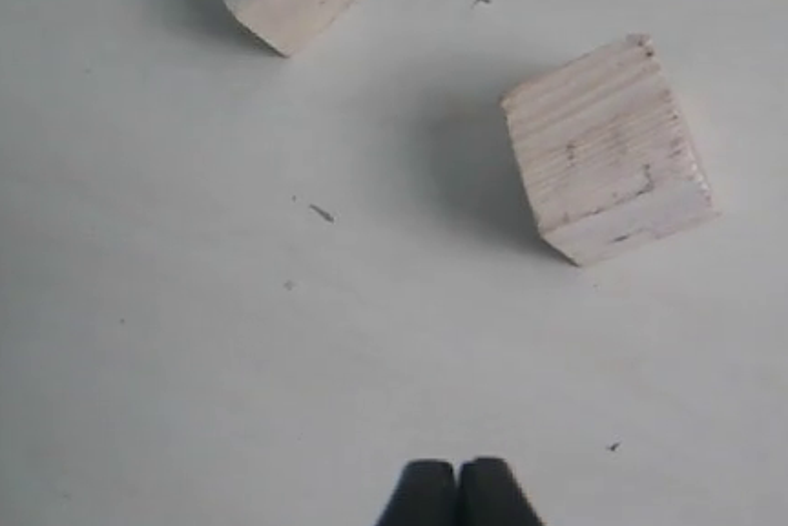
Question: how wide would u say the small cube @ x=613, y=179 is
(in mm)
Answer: 51 millimeters

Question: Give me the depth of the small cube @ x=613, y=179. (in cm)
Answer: 27.1 centimeters

